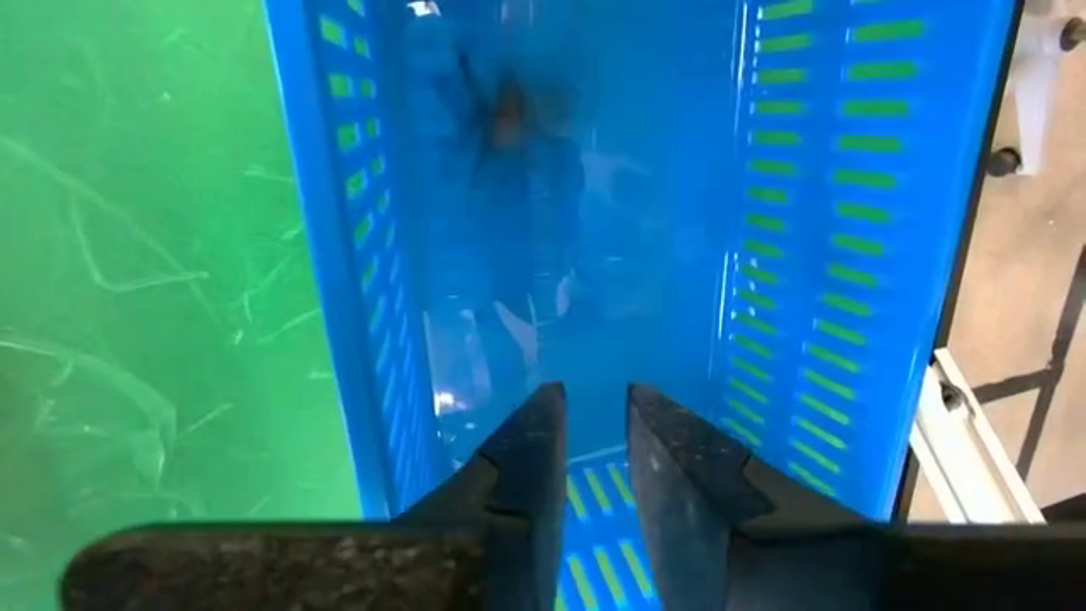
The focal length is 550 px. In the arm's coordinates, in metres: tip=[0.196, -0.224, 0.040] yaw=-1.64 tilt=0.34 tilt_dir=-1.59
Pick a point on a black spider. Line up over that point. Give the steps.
Black spider: at (506, 116)
Going straight down, the gripper lands at: (534, 334)
Error right in the picture ≈ -0.007 m
Error up in the picture ≈ 0.056 m
Picture right, in the arm's axes = (cos(yaw), sin(yaw)) = (cos(-1.64), sin(-1.64)) = (-0.069, -0.998)
Picture up, in the arm's axes = (-sin(yaw), cos(yaw)) = (0.998, -0.069)
Move = error right · picture right + error up · picture up = -0.007 · (-0.069, -0.998) + 0.056 · (0.998, -0.069) = (0.056, 0.003) m
Goal = tip + move = (0.196, -0.224) + (0.056, 0.003) = (0.252, -0.221) m
Length of the move = √(0.056² + 0.003²) = 0.056 m
Already lined up (within 0.02 m)? 0.056 ≥ 0.02, so no
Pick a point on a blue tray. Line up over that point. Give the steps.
Blue tray: at (681, 202)
Going straight down, the gripper lands at: (534, 334)
Error right in the picture ≈ 0.040 m
Error up in the picture ≈ 0.034 m
Picture right, in the arm's axes = (cos(yaw), sin(yaw)) = (cos(-1.64), sin(-1.64)) = (-0.069, -0.998)
Picture up, in the arm's axes = (-sin(yaw), cos(yaw)) = (0.998, -0.069)
Move = error right · picture right + error up · picture up = 0.040 · (-0.069, -0.998) + 0.034 · (0.998, -0.069) = (0.031, -0.042) m
Goal = tip + move = (0.196, -0.224) + (0.031, -0.042) = (0.227, -0.266) m
Length of the move = √(0.031² + (-0.042)²) = 0.052 m
Already lined up (within 0.02 m)? 0.052 ≥ 0.02, so no
